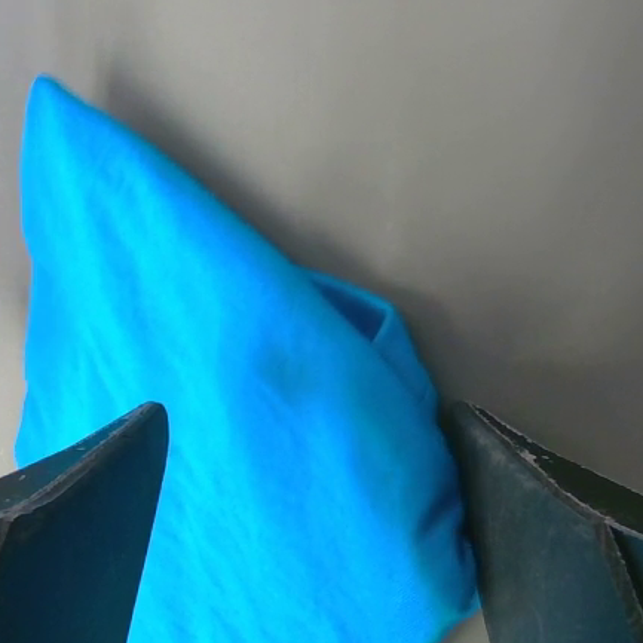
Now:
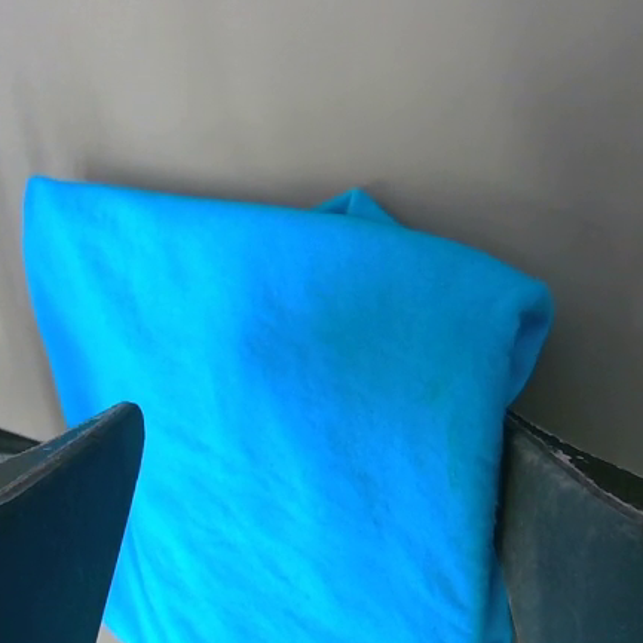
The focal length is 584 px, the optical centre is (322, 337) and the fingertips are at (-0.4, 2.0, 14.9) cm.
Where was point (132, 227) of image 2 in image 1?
[150, 209]
